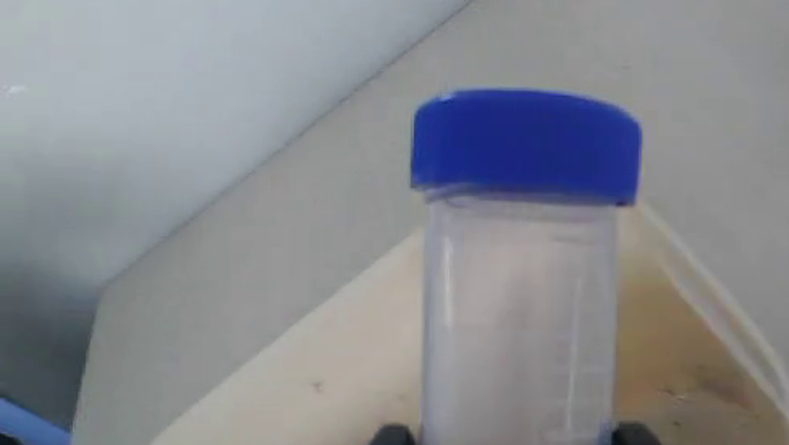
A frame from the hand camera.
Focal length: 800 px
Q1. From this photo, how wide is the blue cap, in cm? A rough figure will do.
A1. 1 cm

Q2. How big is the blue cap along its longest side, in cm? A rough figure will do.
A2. 3 cm

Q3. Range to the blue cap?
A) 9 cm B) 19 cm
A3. A)

